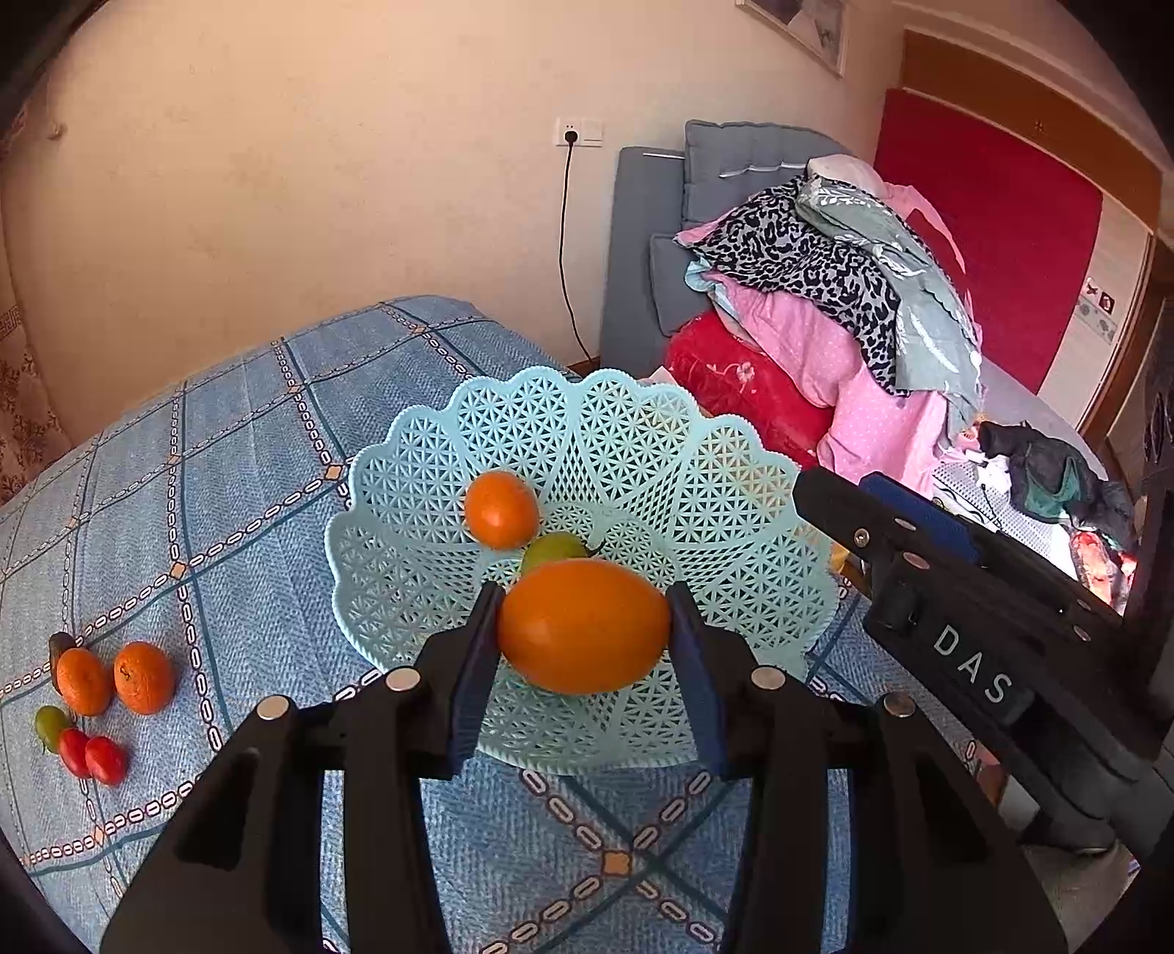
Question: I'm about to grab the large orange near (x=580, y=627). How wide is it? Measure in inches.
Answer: Maybe 1.7 inches.

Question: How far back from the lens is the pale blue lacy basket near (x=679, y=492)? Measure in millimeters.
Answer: Roughly 254 millimeters.

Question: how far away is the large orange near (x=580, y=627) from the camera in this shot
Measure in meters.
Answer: Its depth is about 0.100 meters.

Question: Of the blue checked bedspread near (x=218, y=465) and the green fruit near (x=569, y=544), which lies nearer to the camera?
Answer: The green fruit sits closer.

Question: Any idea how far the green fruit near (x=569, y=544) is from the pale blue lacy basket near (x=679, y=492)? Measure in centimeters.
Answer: roughly 8.3 centimeters

